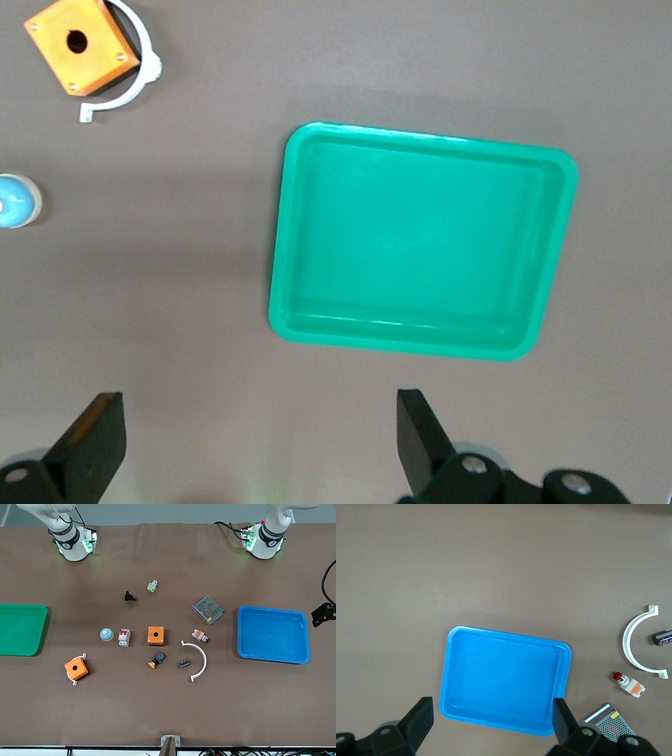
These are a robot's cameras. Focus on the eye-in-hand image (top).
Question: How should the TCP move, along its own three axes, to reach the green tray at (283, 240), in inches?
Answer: right: 0.2, up: 0.2 and forward: 14.6

